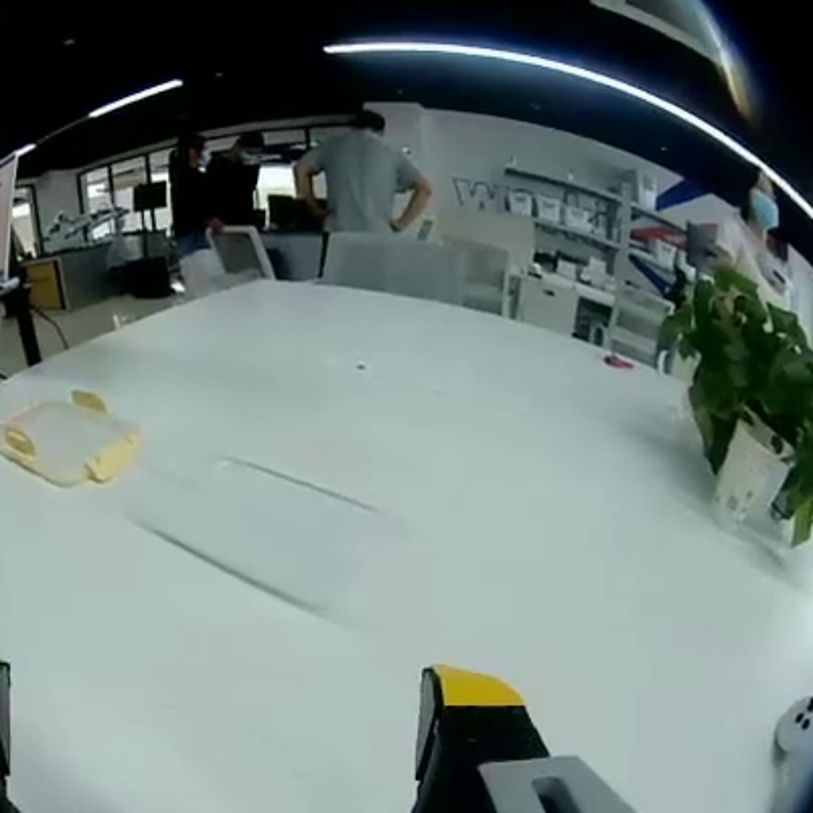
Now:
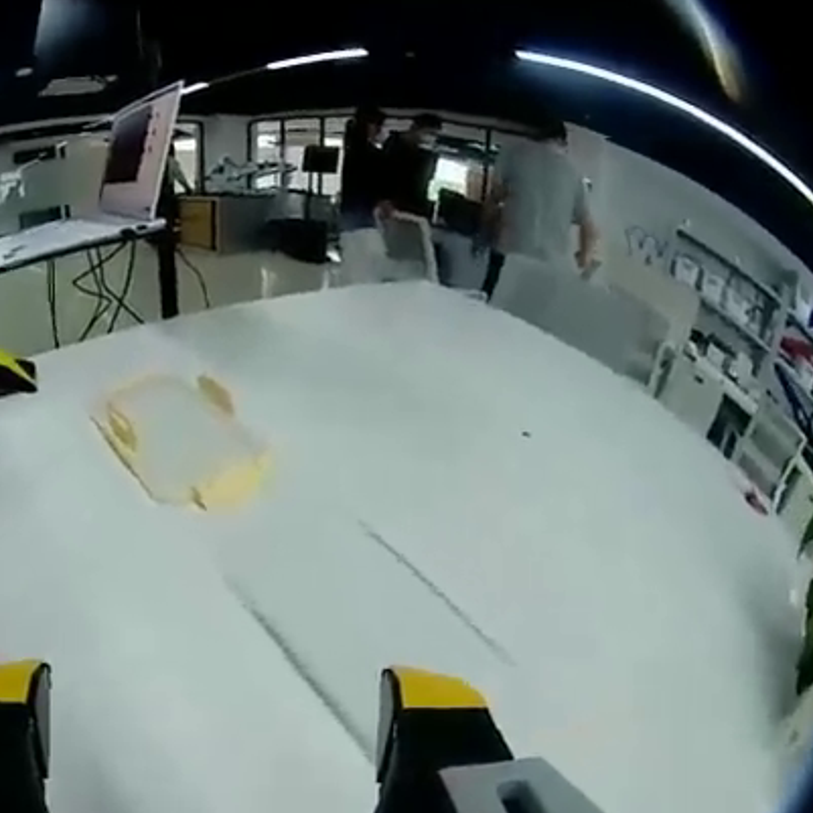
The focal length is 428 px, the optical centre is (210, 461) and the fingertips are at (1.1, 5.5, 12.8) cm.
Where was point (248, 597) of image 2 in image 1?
[153, 526]
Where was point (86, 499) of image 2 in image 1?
[2, 501]
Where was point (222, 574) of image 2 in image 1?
[127, 517]
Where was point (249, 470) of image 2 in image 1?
[124, 445]
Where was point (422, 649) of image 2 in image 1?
[319, 530]
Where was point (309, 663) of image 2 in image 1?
[224, 559]
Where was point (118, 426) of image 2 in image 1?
[17, 441]
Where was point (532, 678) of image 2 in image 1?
[428, 528]
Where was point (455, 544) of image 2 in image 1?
[323, 455]
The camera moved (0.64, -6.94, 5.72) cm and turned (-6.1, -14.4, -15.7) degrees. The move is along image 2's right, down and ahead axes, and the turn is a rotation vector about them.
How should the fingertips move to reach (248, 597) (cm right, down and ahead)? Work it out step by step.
Match in image 1: (153, 526)
Lens distortion: small
Without the rotation = (153, 526) rotated by (6.1, 14.4, 15.7) degrees = (251, 477)
Disparity in y = 477 − 597 = -120 px
Pixels from centre = 477 − 461 = 16 px
Depth = (focal length × move down − pixels from centre × move ahead) / disparity = (428 × (-6.94) − 16 × 5.72) / (-120) = (-2970.32 − 91.52) / (-120) = -3061.84 / (-120) = 25.5 cm
Right of the camera ≈ 2.4 cm
Down from the camera ≈ 8.4 cm
Offset = (right, down, depth) − fingertips = (2.4, 8.4, 25.5) − (1.1, 5.5, 12.8) = (1.3, 2.9, 12.7) cm
Between the fingers? no
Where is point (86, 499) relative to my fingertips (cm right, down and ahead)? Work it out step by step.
Match in image 1: (2, 501)
Lens distortion: significant, but it mostly cancels in the depth
Without the rotation = (2, 501) rotated by (6.1, 14.4, 15.7) degrees = (125, 415)
Disparity in y = 415 − 499 = -84 px
Pixels from centre = 415 − 461 = -46 px
Depth = (focal length × move down − pixels from centre × move ahead) / disparity = (428 × (-6.94) − (-46) × 5.72) / (-84) = (-2970.32 − (-263.12)) / (-84) = -2707.2 / (-84) = 32.2 cm
Right of the camera ≈ -9.7 cm
Down from the camera ≈ 3.0 cm
Offset = (right, down, depth) − fingertips = (-9.7, 3.0, 32.2) − (1.1, 5.5, 12.8) = (-10.8, -2.5, 19.4) cm
Between the fingers? no
